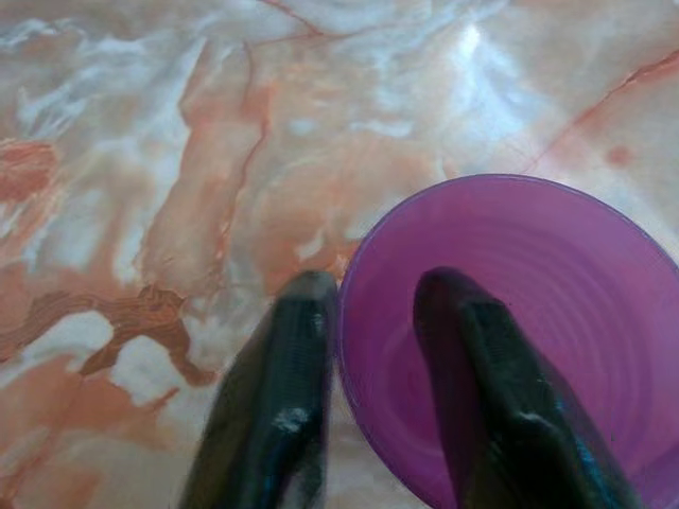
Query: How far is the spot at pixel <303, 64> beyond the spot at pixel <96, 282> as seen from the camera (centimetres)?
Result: 4.6 cm
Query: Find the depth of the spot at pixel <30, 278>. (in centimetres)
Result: 19.0 cm
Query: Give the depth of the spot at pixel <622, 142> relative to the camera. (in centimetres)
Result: 20.1 cm
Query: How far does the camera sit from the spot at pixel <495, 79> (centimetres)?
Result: 22.1 cm
